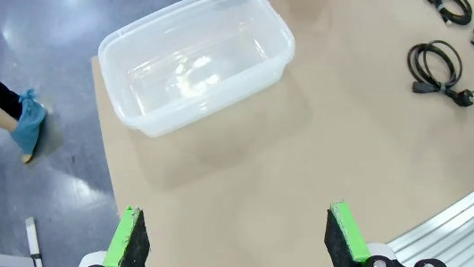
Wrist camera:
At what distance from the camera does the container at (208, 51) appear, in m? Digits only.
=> 0.670
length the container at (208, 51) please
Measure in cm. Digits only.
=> 33.2
